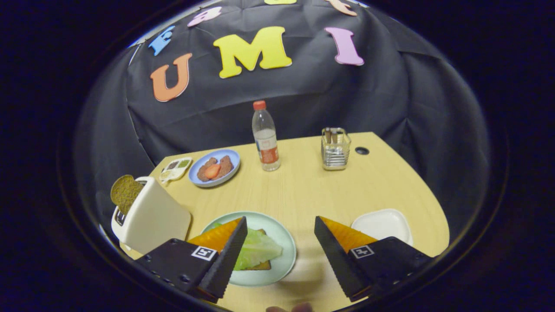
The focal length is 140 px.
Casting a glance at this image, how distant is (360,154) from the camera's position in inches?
18.03

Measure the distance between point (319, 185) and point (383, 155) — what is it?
11.90 inches

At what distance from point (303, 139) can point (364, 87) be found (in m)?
0.494

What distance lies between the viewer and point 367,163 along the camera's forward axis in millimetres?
411

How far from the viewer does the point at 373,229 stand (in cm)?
20.6

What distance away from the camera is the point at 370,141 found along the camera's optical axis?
0.520 metres

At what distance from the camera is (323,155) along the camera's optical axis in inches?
16.87

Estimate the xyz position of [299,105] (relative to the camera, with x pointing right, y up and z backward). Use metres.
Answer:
(0.088, 0.304, -0.646)

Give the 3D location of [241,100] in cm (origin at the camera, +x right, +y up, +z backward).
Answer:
(-20.0, 33.4, -62.4)

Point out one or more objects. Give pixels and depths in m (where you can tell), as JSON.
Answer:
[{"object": "blue plate", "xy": [216, 167], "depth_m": 0.456}, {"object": "clear bottle", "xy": [266, 138]}, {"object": "white toaster", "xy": [151, 216]}, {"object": "pale green plate", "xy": [284, 259], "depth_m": 0.187}, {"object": "white tray", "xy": [383, 224], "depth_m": 0.207}, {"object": "wire holder", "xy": [335, 148]}]

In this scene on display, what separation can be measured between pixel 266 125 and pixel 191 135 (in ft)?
1.963

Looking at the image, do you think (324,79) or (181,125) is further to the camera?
(181,125)

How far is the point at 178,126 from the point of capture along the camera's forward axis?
0.644 m

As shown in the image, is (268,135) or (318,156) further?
(318,156)

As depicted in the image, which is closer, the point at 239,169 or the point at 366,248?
the point at 366,248

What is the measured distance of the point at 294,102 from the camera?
63.5 cm

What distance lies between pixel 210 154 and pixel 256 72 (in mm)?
496

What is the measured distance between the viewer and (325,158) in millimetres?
411
